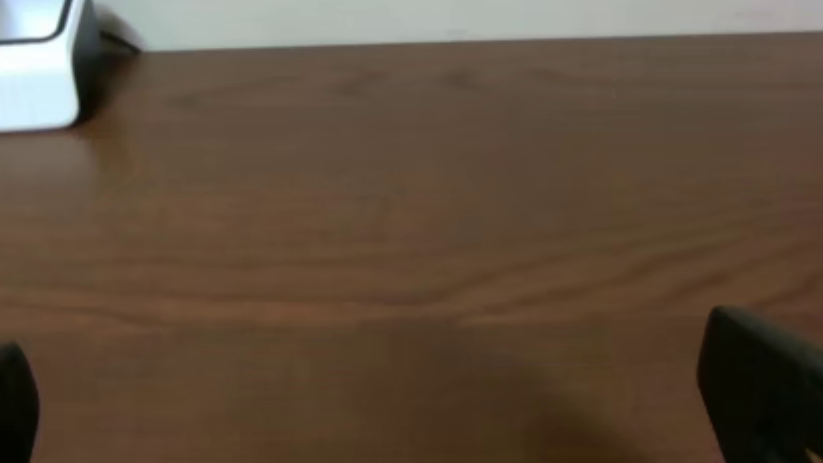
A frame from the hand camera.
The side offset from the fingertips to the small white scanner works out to 23 centimeters to the left.
